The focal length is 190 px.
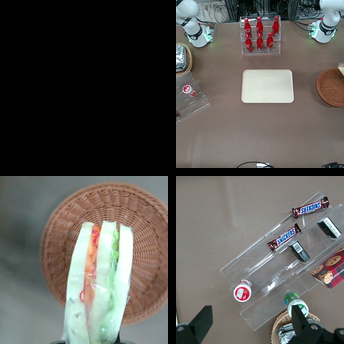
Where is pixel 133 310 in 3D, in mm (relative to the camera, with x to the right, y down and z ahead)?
(108, 112, 390)

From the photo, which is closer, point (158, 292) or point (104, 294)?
point (104, 294)

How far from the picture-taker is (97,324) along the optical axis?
11.1 cm

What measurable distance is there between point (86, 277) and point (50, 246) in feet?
0.984

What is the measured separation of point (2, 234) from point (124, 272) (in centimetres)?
41.9

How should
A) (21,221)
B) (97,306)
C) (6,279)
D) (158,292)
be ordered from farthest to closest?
1. (6,279)
2. (21,221)
3. (158,292)
4. (97,306)

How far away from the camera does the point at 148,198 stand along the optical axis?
0.342 meters

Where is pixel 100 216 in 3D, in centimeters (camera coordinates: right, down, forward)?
(3.5, -9.3, 40.4)

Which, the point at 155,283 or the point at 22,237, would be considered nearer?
the point at 155,283

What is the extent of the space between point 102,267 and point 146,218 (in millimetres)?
299

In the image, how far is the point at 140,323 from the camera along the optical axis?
432 millimetres

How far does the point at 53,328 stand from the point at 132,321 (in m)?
0.215

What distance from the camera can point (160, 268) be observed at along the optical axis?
0.389 m

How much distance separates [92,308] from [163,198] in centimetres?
35.5

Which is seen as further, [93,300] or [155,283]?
[155,283]

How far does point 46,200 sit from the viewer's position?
440mm

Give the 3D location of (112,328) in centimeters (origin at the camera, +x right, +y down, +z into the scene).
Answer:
(1.8, 4.3, 11.2)

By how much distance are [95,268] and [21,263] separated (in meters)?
0.384

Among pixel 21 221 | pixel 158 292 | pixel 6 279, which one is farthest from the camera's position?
pixel 6 279

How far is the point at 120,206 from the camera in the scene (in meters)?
0.396

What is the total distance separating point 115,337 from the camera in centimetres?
12.1

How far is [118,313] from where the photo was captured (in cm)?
11.5

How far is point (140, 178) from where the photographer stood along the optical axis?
1.275 ft
